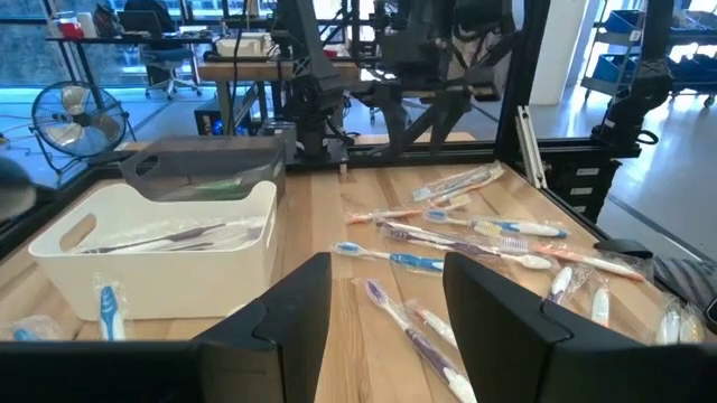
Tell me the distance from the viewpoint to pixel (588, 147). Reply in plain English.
In camera coordinates, pixel (588, 147) has a depth of 70.3 cm.
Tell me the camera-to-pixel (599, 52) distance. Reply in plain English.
In camera coordinates, pixel (599, 52) has a depth of 370.1 cm.
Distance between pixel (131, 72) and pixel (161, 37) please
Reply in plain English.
In the real scene, pixel (131, 72) and pixel (161, 37) are separated by 53.8 cm, point to point.
